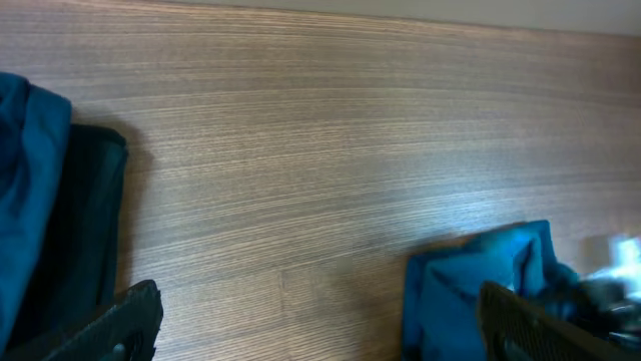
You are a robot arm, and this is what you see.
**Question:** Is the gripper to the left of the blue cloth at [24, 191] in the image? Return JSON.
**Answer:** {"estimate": false}

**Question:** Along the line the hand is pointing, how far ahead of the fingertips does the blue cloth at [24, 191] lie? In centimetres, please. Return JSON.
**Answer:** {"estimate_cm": 10.0}

